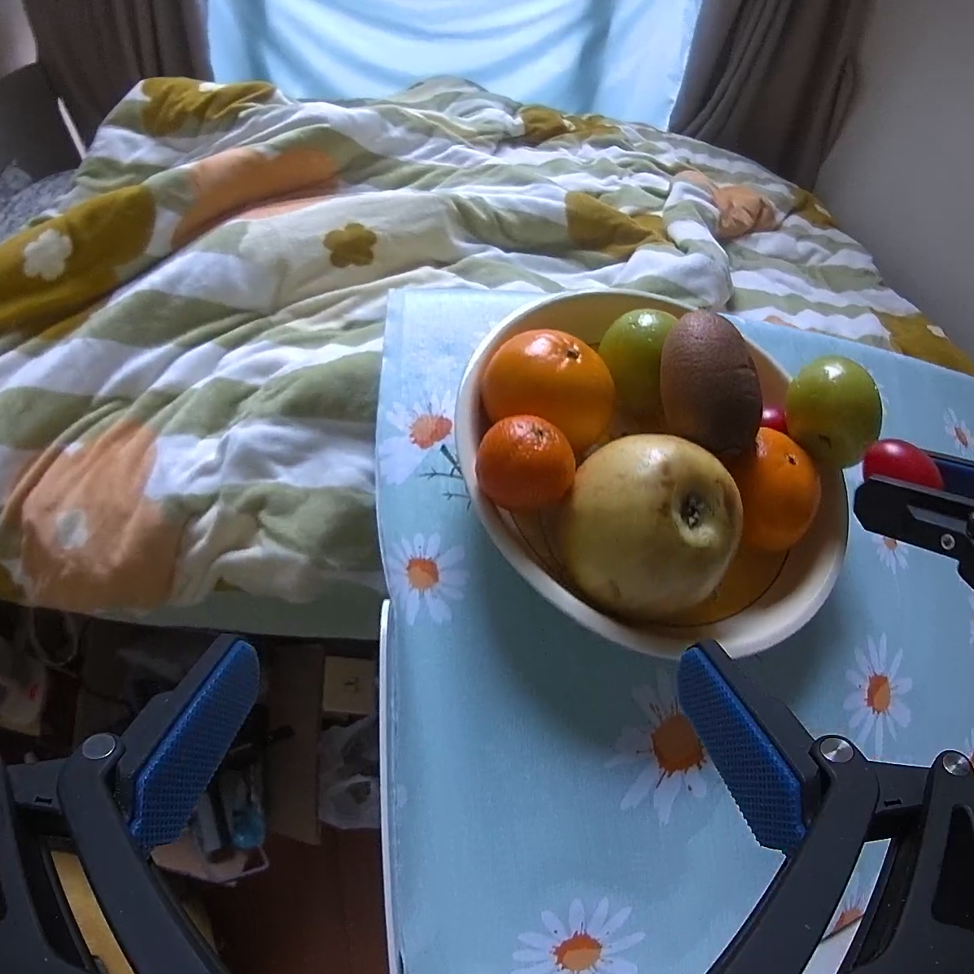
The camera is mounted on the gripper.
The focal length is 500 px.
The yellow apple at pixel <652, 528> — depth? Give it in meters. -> 0.154 meters
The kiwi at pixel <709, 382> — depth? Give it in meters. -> 0.174 meters
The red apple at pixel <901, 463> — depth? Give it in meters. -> 0.118 meters
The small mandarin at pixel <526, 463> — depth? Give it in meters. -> 0.173 meters
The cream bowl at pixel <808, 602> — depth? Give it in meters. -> 0.175 meters
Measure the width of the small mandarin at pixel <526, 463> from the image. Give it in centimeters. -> 3.6 centimeters
